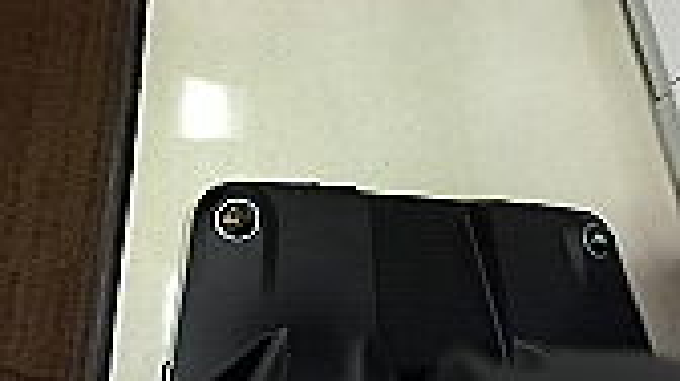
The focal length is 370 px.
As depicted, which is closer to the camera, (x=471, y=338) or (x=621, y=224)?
(x=471, y=338)

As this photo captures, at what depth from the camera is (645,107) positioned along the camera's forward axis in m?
1.13

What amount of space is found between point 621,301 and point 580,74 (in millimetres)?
805

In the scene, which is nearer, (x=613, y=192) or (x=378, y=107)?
(x=378, y=107)

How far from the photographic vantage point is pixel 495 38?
1040 millimetres

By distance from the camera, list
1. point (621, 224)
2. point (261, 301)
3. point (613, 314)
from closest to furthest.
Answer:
point (261, 301)
point (613, 314)
point (621, 224)

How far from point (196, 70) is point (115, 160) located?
0.24 m

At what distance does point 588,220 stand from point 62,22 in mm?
998

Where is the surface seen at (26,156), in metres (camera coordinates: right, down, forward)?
(-0.536, -0.059, 0.631)

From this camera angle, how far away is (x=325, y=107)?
2.742 ft

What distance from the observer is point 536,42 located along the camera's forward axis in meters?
1.08

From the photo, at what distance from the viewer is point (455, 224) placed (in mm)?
554

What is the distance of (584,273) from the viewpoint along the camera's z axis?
552 mm

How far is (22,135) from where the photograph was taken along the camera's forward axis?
63.8 centimetres

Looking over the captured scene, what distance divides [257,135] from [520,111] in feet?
2.31

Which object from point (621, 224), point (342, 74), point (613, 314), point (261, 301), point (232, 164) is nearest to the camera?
point (261, 301)

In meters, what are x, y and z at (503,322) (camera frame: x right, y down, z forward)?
(0.232, 0.186, 0.519)

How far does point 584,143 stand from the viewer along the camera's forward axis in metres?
1.03

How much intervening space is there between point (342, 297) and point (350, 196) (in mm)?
130

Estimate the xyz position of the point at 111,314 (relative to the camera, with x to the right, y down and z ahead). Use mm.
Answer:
(-372, 202, 601)

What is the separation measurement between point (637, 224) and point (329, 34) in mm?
965

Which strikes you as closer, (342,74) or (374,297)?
(374,297)

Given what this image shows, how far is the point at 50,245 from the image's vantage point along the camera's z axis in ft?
1.98
